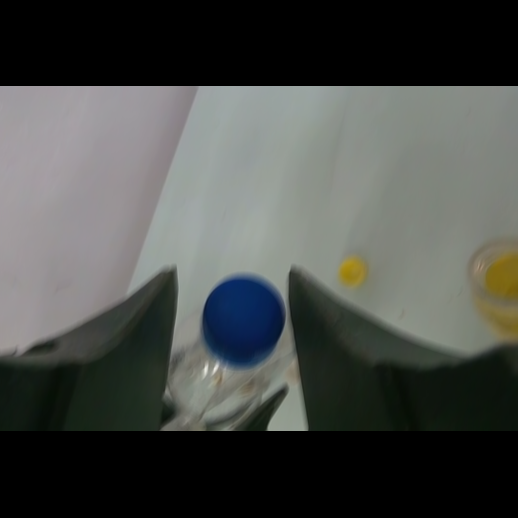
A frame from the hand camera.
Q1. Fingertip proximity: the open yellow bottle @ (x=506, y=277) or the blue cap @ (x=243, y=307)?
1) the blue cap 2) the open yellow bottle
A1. 1

